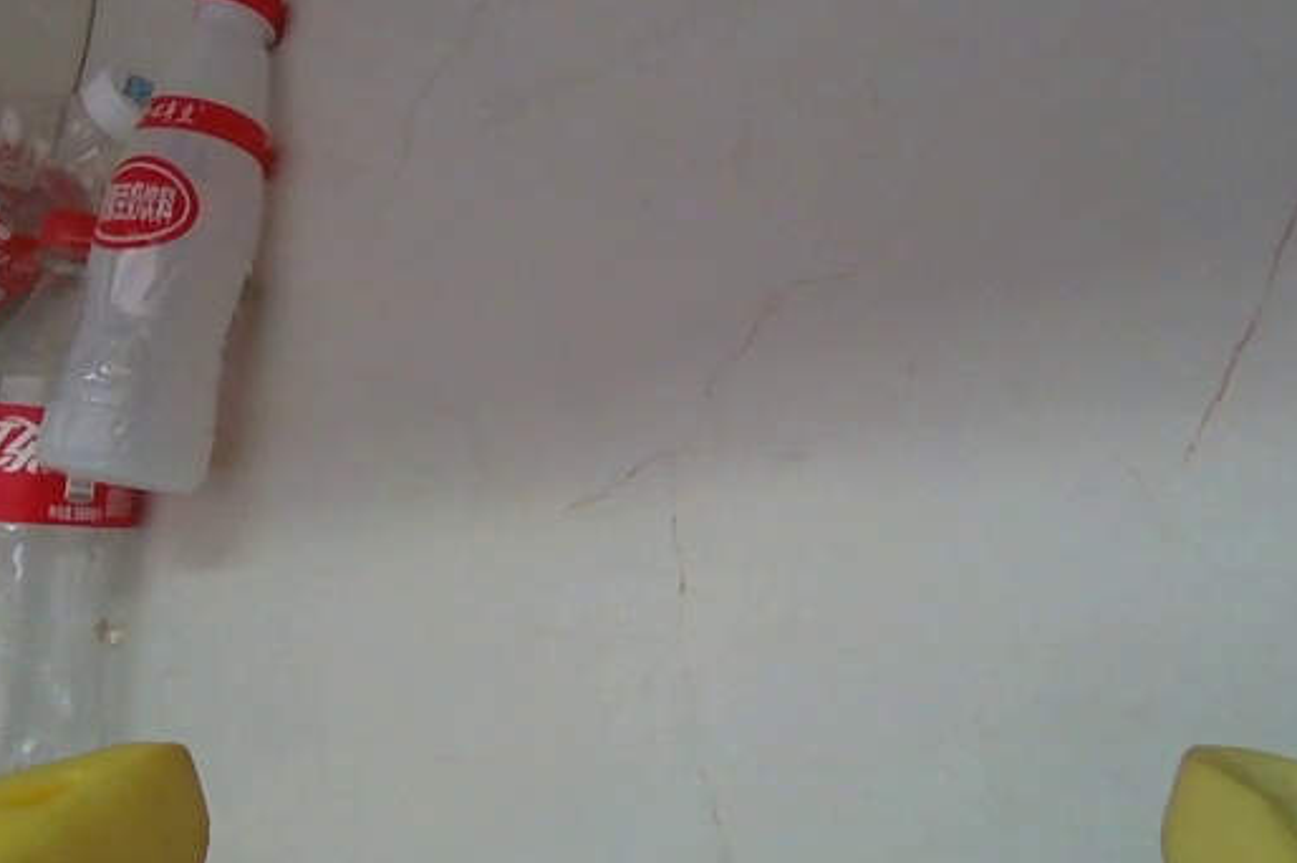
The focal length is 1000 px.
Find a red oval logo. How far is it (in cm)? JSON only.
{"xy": [152, 203], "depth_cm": 34.7}
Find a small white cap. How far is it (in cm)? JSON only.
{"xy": [112, 112], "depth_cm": 41.4}
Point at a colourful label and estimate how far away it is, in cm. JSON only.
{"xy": [6, 490], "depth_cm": 37.3}
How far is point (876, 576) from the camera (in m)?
0.226
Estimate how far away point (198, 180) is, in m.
0.354
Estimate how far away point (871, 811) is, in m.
0.220
